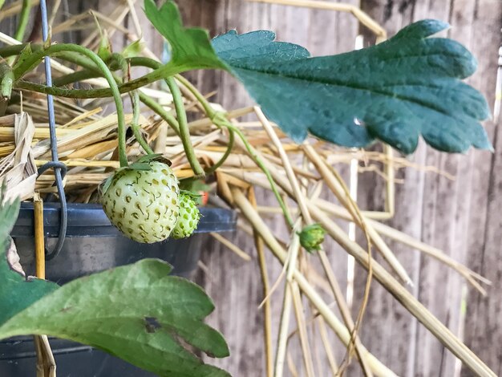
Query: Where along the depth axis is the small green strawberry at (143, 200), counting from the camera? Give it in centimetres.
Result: 23.3 cm
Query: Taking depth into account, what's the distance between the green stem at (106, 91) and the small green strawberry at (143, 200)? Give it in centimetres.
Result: 3.8 cm
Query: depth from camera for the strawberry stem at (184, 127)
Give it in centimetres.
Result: 27.7 cm
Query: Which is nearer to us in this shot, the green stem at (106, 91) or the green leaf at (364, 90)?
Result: The green leaf
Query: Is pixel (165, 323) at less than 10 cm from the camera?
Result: No
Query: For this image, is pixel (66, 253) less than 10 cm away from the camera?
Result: No
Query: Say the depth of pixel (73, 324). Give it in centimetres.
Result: 20.4 cm
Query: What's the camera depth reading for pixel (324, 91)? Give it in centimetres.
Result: 21.2 cm
